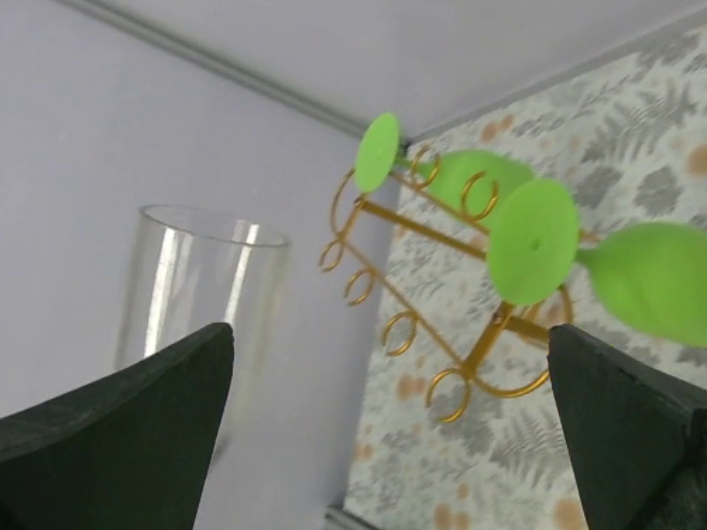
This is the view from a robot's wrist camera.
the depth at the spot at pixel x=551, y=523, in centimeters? About 62.6 centimeters
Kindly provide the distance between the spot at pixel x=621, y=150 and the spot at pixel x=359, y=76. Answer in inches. About 18.3 inches
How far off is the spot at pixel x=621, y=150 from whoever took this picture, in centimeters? About 67.7 centimeters
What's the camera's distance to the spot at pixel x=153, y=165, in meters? About 0.923 meters
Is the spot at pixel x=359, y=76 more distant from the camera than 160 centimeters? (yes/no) No
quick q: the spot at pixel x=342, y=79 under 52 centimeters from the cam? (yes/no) No
